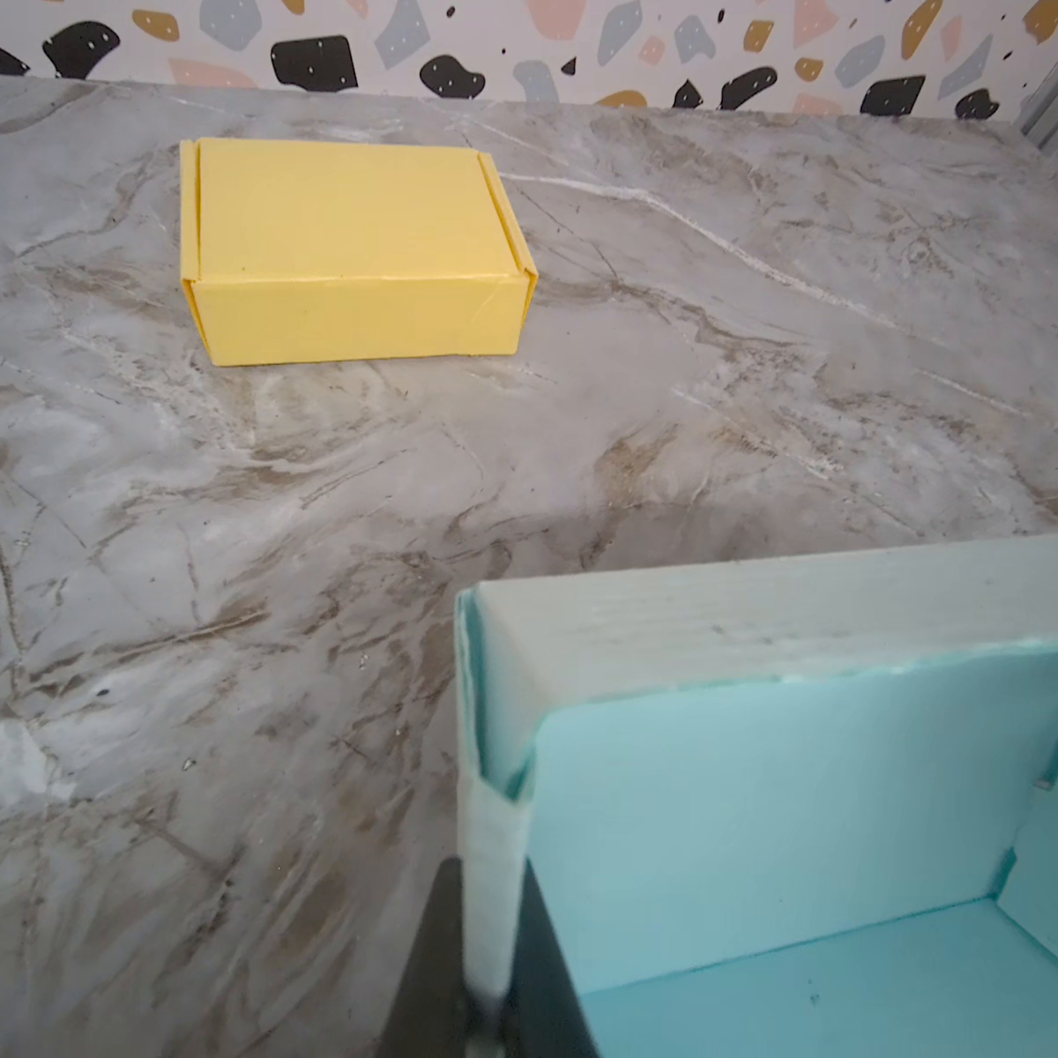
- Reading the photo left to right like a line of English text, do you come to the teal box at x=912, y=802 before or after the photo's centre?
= after
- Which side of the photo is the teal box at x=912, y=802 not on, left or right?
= left
